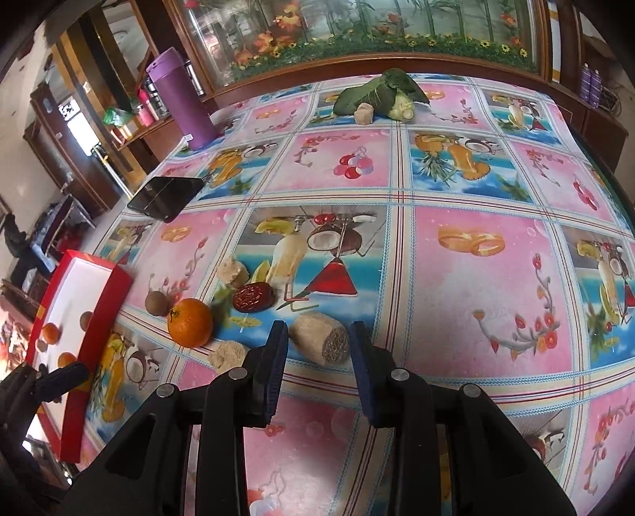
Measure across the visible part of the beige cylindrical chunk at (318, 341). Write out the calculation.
Physical size ≈ 2.5 cm
Edges: (310, 360), (331, 317)
Size in the image = sqrt((331 - 310)^2 + (360 - 317)^2) = 48 px
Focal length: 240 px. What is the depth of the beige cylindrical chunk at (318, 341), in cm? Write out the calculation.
Distance from the camera = focal length * physical size / size in the image = 240 * 2.5 / 48 = 12.5 cm
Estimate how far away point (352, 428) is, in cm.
10.8
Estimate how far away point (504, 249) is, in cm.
14.0
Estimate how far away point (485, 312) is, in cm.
12.2
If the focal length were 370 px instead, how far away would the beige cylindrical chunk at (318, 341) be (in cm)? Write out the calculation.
Distance from the camera = focal length * physical size / size in the image = 370 * 2.5 / 48 = 19.3 cm
